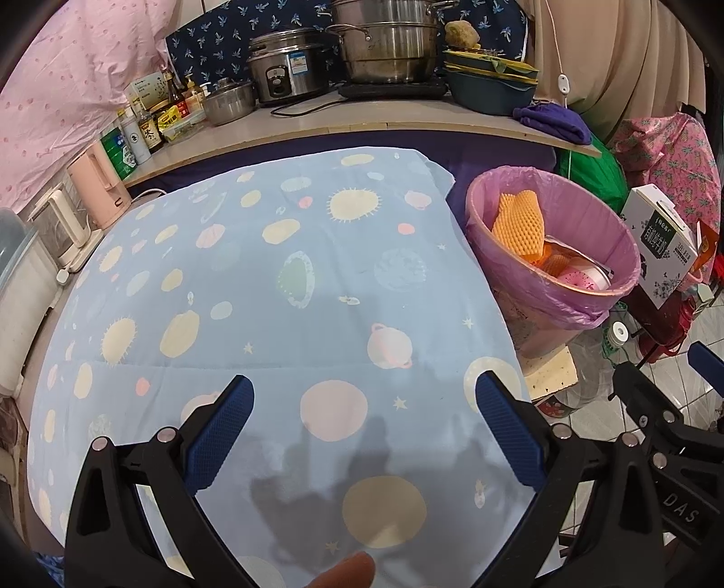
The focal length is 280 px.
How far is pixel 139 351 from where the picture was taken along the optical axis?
8.73 inches

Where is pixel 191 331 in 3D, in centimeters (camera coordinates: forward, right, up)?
(23.3, -16.7, -3.7)

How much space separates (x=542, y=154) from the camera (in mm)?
520

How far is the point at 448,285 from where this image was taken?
0.815 ft

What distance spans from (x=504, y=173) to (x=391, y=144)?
0.844ft

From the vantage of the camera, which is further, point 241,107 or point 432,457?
point 241,107

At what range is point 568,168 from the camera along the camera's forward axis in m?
0.54

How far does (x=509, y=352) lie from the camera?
0.669 feet

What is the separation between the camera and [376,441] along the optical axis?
6.58 inches

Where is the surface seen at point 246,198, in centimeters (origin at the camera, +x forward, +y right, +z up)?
(37.0, -17.1, 14.0)

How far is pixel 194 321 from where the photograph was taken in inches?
9.47

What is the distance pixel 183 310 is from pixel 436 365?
10.03 inches

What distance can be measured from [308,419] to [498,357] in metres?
0.15

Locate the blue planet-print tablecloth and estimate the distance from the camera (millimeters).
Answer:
(271,280), 265 millimeters

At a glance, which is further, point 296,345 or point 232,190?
point 232,190

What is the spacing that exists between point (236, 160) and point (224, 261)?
15.25 inches

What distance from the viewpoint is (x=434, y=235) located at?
291mm

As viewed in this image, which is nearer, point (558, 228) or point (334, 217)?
point (334, 217)
